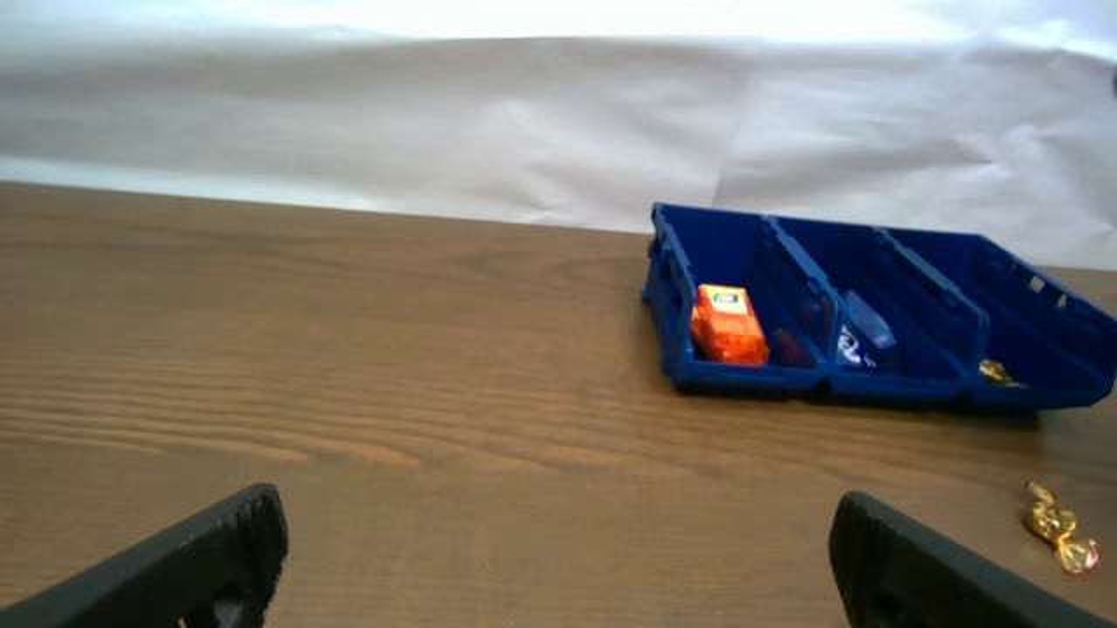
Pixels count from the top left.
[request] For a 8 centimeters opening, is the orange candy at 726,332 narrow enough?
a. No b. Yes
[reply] b
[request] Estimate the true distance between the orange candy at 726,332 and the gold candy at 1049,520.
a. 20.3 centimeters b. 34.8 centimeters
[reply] a
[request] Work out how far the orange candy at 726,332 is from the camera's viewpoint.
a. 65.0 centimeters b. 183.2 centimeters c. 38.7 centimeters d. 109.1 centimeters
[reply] c
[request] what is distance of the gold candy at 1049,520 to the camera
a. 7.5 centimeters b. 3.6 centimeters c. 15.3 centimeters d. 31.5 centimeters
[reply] d
